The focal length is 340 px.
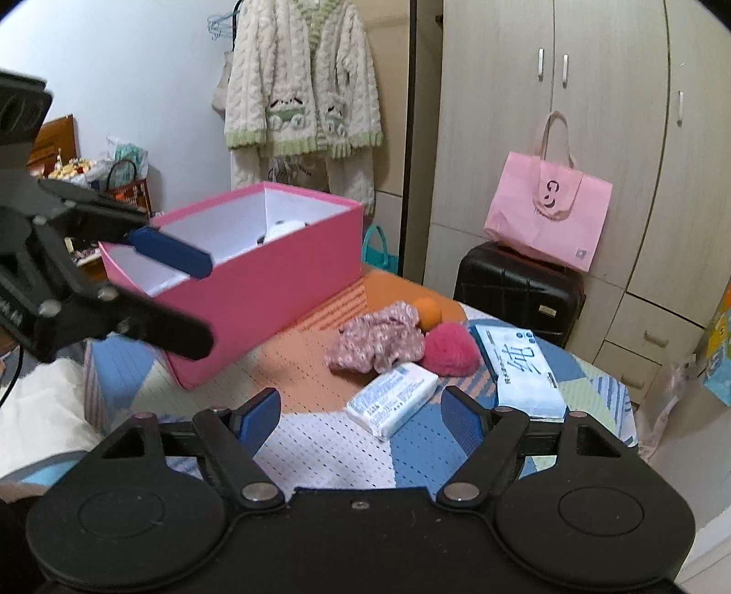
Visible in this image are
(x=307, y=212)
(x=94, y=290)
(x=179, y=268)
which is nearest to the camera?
(x=94, y=290)

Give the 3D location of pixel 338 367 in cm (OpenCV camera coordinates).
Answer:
(-1.9, 4.5, 30.8)

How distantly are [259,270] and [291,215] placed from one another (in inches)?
8.41

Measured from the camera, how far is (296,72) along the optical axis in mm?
837

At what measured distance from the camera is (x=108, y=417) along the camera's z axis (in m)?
0.251

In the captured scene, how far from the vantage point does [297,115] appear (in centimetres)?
91.0

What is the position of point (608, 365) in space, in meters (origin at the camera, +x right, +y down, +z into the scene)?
(0.845, 0.161, 0.924)

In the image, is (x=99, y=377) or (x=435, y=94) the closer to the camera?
(x=99, y=377)

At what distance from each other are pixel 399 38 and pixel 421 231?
2.533 ft

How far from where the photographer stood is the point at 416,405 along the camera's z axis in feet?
0.917

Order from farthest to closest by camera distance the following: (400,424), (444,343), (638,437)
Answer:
(638,437) → (444,343) → (400,424)

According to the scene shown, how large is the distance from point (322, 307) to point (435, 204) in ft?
2.674

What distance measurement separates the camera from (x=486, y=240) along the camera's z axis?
102.4 centimetres

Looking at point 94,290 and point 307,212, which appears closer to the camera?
point 94,290

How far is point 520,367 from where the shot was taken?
0.303 m

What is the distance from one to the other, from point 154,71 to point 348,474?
5.257 feet

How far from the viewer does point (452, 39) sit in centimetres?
74.5

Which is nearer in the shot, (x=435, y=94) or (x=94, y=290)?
(x=94, y=290)

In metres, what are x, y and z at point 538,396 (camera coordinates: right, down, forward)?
(0.164, 0.072, 0.275)

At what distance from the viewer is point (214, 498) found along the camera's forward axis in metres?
0.051

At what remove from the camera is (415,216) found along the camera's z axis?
125.3 cm

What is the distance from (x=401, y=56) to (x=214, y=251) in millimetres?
1026

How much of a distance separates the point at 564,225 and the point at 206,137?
1.481 metres
